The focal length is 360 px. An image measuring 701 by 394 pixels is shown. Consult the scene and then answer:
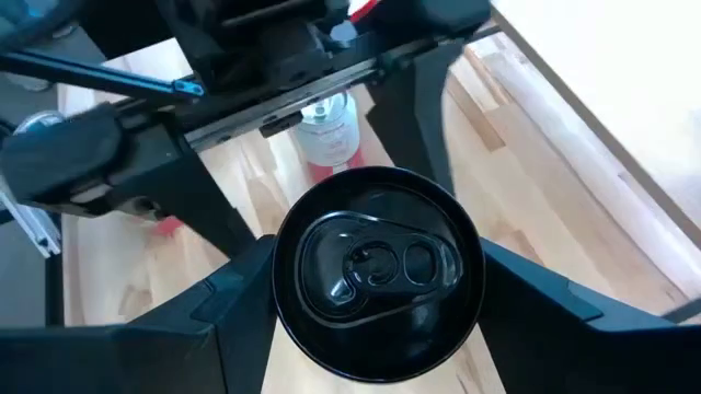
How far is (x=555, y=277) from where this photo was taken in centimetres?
7.7

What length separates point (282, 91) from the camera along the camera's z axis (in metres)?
0.14

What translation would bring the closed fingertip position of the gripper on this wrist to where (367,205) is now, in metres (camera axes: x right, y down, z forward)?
(-0.005, -0.016, -0.009)

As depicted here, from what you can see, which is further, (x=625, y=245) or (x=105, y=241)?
(x=105, y=241)

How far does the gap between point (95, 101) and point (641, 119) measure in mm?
647

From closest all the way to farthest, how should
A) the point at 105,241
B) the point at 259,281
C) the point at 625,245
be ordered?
1. the point at 259,281
2. the point at 625,245
3. the point at 105,241

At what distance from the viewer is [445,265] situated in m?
0.09

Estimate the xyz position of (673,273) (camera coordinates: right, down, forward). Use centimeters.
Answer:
(32.1, 7.7, 35.1)

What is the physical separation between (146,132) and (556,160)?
43.1cm

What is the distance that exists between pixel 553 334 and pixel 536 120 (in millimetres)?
438

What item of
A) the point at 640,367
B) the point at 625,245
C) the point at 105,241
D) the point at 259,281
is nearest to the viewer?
the point at 640,367

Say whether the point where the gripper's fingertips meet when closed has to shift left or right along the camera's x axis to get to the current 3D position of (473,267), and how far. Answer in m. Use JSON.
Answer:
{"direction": "right", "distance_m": 0.023}

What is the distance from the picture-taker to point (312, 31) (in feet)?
0.44

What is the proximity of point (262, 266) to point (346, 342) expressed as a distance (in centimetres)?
2.8

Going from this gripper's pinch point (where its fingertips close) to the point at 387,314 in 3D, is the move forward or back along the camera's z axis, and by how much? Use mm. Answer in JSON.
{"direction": "back", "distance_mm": 21}

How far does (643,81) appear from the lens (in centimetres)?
27.8

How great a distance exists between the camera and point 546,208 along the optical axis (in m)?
0.39

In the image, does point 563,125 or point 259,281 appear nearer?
point 259,281

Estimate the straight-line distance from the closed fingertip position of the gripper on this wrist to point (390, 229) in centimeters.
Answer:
1.5

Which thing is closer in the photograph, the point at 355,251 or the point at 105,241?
the point at 355,251

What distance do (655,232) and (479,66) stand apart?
0.28 metres

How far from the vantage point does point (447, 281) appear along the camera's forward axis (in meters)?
0.09

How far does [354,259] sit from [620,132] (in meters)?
0.27

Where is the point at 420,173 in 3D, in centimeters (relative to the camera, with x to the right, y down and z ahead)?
(3.2, -1.0, 16.2)

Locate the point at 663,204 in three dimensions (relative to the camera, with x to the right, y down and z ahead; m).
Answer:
(0.215, 0.006, 0.242)

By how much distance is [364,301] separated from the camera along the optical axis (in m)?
0.09

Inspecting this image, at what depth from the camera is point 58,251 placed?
42.3 centimetres
